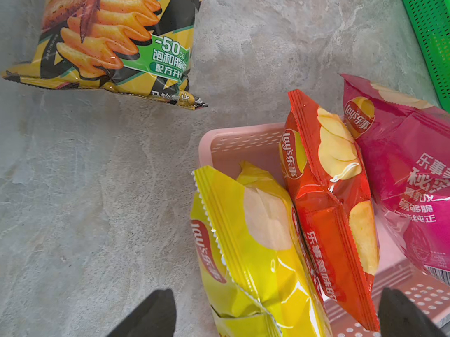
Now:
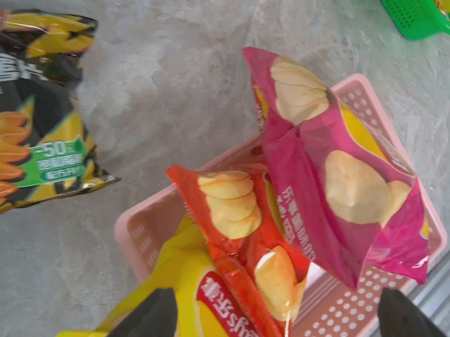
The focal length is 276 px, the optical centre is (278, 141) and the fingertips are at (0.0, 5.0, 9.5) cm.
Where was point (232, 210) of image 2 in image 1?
[341, 149]
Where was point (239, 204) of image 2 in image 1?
[348, 146]
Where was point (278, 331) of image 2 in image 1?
[365, 281]
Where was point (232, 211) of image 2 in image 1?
[340, 150]
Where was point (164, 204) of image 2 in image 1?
[238, 147]
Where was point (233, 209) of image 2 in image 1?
[342, 148]
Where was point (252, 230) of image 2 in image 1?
[352, 174]
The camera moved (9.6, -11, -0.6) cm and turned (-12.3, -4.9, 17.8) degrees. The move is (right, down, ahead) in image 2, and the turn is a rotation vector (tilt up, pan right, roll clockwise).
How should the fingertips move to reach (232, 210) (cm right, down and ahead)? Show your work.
Same point in image 1: (341, 149)
Lens distortion: small
Corrected for the turn = (341, 149) rotated by (12.3, 4.9, -17.8) degrees = (358, 65)
Parallax in y = 65 - 210 = -145 px
Pixels from centre = 65 - 141 = -76 px
Depth = (focal length * move down - pixels from centre * move ahead) / parallax = (276 * (-11) - (-76) * (-0.6)) / (-145) = (-3036 - 45.6) / (-145) = -3081.6 / (-145) = 21.3 cm
Right of the camera ≈ -3.5 cm
Down from the camera ≈ 5.0 cm
From the fingertips = (right, down, depth) - fingertips = (-3.5, 5.0, 21.3) - (0.0, 5.0, 9.5) = (-3.5, 0.0, 11.8) cm
Is that point where the fingertips would close? no
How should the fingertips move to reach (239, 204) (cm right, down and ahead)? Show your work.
Same point in image 1: (348, 146)
Lens distortion: small
Corrected for the turn = (348, 146) rotated by (12.3, 4.9, -17.8) degrees = (364, 59)
Parallax in y = 59 - 204 = -145 px
Pixels from centre = 59 - 141 = -82 px
Depth = (focal length * move down - pixels from centre * move ahead) / parallax = (276 * (-11) - (-82) * (-0.6)) / (-145) = (-3036 - 49.2) / (-145) = -3085.2 / (-145) = 21.3 cm
Right of the camera ≈ -3.0 cm
Down from the camera ≈ 4.5 cm
From the fingertips = (right, down, depth) - fingertips = (-3.0, 4.5, 21.3) - (0.0, 5.0, 9.5) = (-3.0, -0.5, 11.8) cm
Is that point where the fingertips would close? no
